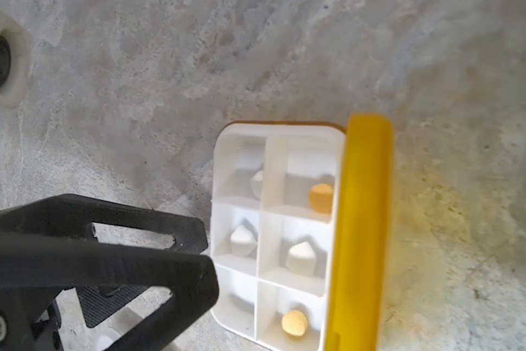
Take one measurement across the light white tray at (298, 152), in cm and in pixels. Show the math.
Physical size: about 9.8 cm
Edges: (260, 343), (281, 124)
Size in pixels = sqrt((281 - 260)^2 + (343 - 124)^2) = 220 px
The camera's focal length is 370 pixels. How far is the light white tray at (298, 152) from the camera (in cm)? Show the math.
Depth = focal length * physical size / size in pixels = 370 * 9.8 / 220 = 16.5 cm
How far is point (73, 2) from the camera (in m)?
0.27
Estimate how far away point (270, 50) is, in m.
0.17
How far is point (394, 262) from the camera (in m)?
0.15
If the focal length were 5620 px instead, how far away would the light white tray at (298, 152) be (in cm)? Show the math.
Depth = focal length * physical size / size in pixels = 5620 * 9.8 / 220 = 250.3 cm
